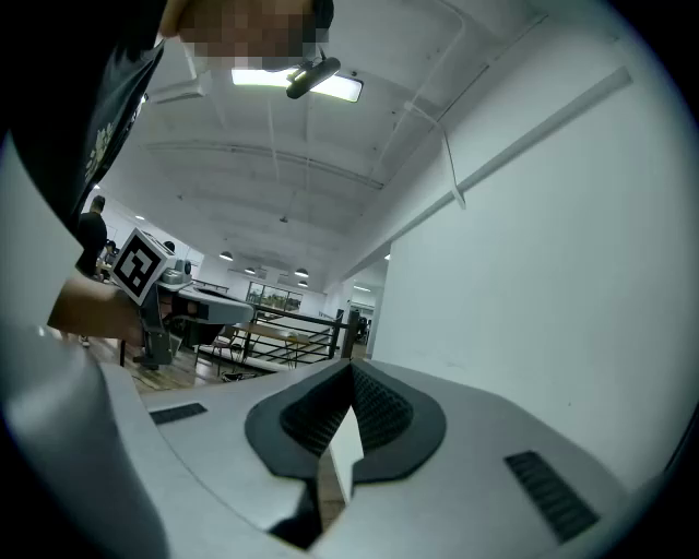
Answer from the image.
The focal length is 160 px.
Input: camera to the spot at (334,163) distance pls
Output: Somewhere near 93.9 inches.
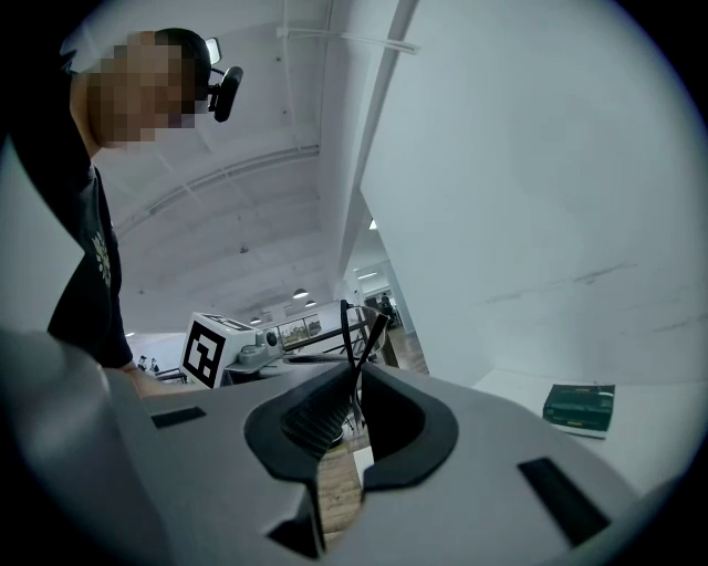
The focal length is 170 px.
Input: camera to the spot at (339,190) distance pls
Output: Somewhere near 71.6 inches.
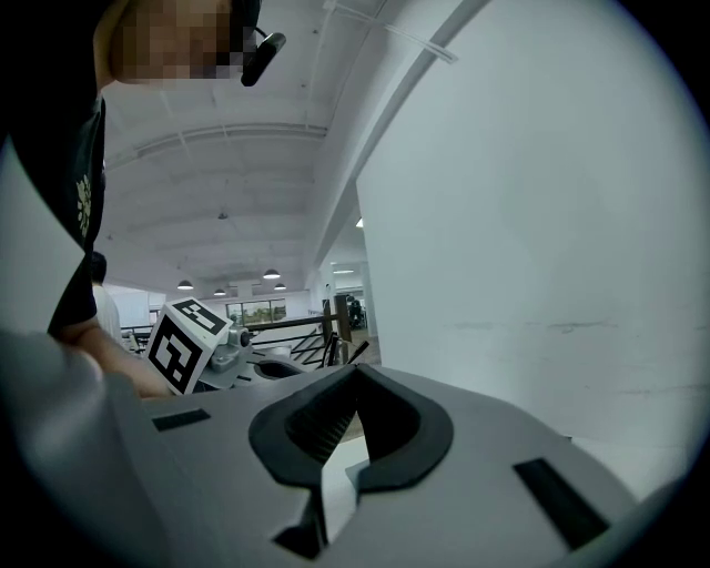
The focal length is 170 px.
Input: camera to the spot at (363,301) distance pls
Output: Somewhere near 194.0 inches.
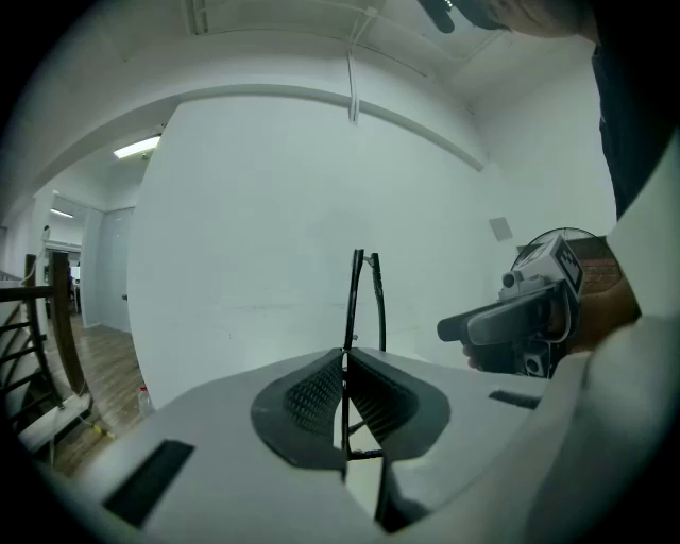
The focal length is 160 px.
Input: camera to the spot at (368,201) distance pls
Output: Somewhere near 28.0 inches.
